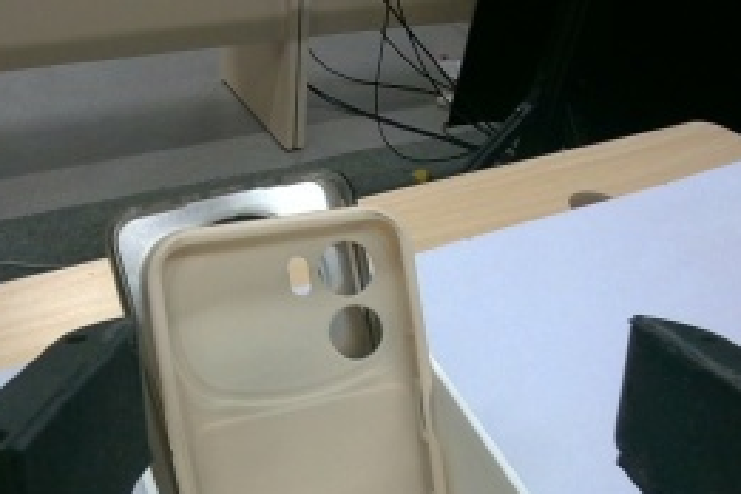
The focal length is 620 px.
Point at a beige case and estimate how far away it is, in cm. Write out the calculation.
Location: (288, 347)
Opposite edges: (174, 457), (430, 422)
Apparent size = √((430 − 174)² + (457 − 422)²) = 258 px
Real size ≈ 8.4 cm
Distance = focal length × real size / apparent size = 620 × 8.4 / 258 = 20.2 cm
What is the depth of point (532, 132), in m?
1.492
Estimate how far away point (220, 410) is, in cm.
19.3
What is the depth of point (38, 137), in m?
1.815
